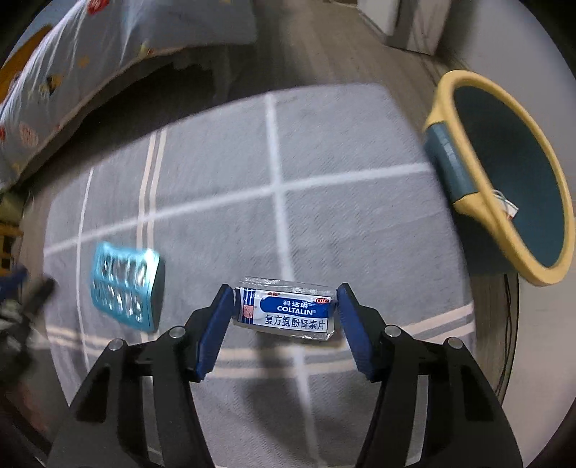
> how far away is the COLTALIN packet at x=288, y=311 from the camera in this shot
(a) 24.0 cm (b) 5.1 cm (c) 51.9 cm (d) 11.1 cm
d
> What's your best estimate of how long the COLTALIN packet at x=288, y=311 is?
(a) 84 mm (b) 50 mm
b
